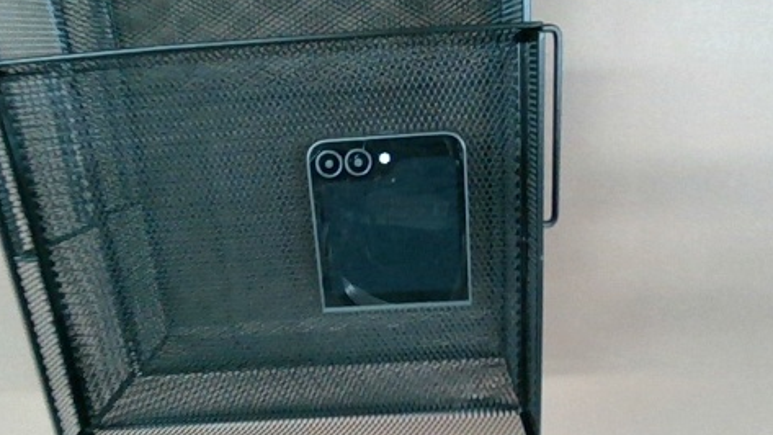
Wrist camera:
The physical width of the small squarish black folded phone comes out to 3 inches.
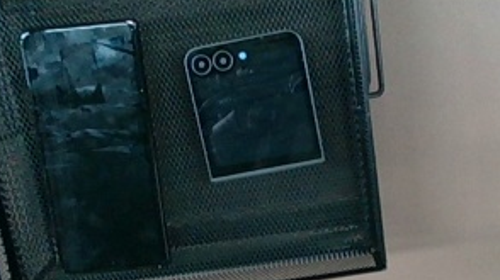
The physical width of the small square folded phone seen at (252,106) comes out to 3 inches.
